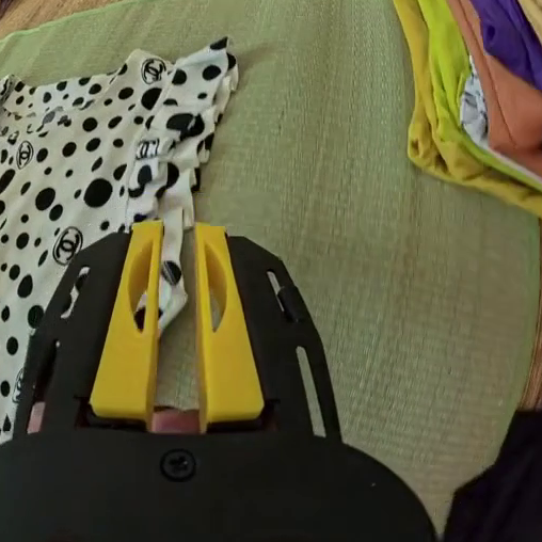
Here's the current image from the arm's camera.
The z-distance from the camera to pixel <166, 69> is 234 mm.
Checking pixel <441, 139> against pixel <210, 126>, the farther from the camera turns out to be pixel <210, 126>.
Of pixel <45, 170> and pixel <435, 177>, the one in front from the camera's view is pixel <435, 177>.
The scene depth at pixel <359, 154> is 209 mm.
The distance between the lens and pixel <338, 127> is 213 mm.
The distance separating pixel <338, 127> and pixel <166, 69> is roughly 174 mm.
